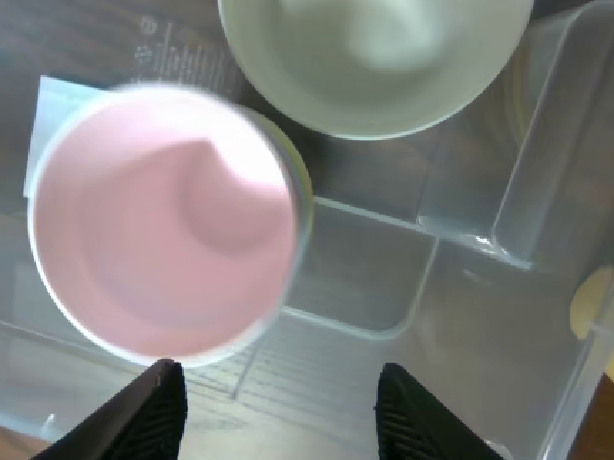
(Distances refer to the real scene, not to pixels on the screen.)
Question: How far off is the spot at <436, 208> from the spot at <346, 164>? No need to be exact.
Answer: 0.06 m

Question: In this picture, how far from the camera is the spot at <415, 183>? No need to be exact.
Answer: 0.26 m

Question: distance between the spot at <458, 144> and the spot at <157, 429>? No need to be exact.
Answer: 0.22 m

Question: What's the range from the camera to the spot at <436, 208>? No need to be exact.
Answer: 0.26 m

Question: Looking at this photo, what's the depth of the spot at <587, 258>? No need to be exact.
Answer: 0.15 m

Question: Tell me how much more distant the spot at <298, 341> is than the spot at <157, 429>. No need to be exact.
Answer: 0.20 m

Question: Is the camera more than 0.17 m away from the spot at <458, 144>?
Answer: yes

Question: The spot at <346, 164> — depth? No need to be exact.
Answer: 0.25 m

